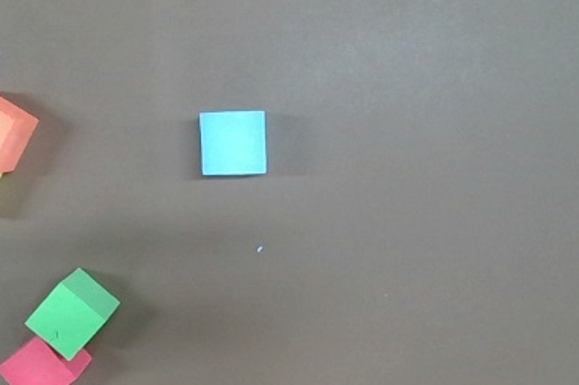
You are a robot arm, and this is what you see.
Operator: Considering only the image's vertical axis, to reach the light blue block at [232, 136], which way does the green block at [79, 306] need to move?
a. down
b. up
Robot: b. up
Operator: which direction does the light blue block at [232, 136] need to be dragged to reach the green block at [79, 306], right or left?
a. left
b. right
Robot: a. left
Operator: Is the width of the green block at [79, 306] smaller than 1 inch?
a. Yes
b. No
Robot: b. No
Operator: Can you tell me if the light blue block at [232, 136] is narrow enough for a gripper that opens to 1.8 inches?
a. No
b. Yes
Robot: a. No
